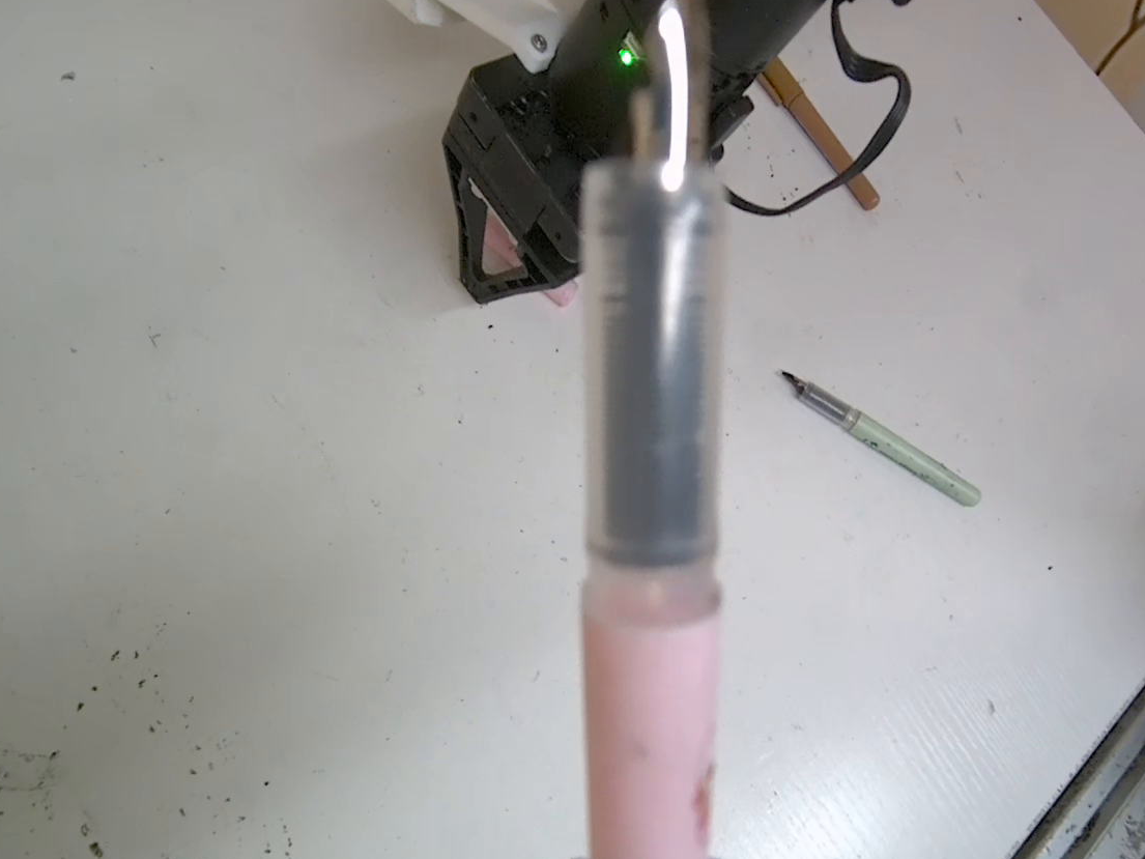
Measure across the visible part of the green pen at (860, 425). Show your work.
Actual size ≈ 12.4 cm
Edge pixels: (781, 374), (978, 502)
Size in the image = sqrt((978 - 781)^2 + (502 - 374)^2) = 235 px
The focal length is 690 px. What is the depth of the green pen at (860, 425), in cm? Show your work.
Depth = focal length * actual size / size in the image = 690 * 12.4 / 235 = 36.4 cm
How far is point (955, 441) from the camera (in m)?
0.390
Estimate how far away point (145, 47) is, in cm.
33.5
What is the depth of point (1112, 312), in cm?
46.1
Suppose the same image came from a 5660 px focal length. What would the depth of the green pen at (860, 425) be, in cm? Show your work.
Depth = focal length * actual size / size in the image = 5660 * 12.4 / 235 = 298.7 cm
